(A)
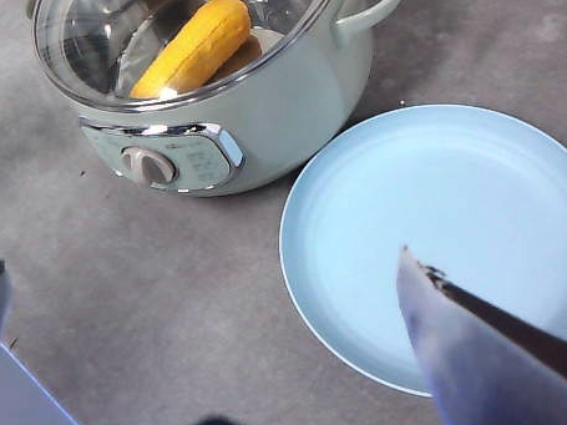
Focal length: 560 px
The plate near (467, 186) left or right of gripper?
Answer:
right
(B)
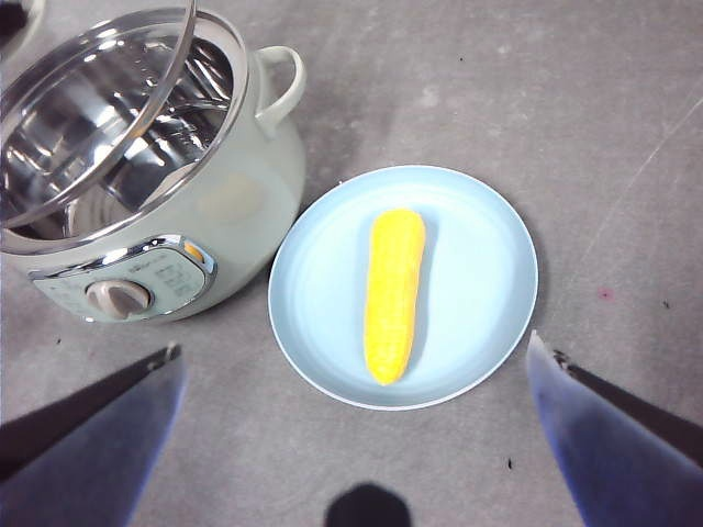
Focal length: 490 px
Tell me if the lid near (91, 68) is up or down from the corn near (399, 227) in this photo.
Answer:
up
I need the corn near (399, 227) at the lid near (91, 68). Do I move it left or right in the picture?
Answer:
left
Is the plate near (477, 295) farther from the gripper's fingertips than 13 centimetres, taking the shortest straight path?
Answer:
yes
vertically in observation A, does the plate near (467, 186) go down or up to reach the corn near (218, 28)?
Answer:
up
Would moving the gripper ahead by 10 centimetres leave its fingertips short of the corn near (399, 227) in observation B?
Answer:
yes
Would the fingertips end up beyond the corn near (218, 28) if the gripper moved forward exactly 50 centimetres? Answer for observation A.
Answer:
yes
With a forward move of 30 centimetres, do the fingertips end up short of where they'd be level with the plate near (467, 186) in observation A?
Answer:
no
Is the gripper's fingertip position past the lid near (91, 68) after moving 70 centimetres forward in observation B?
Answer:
yes
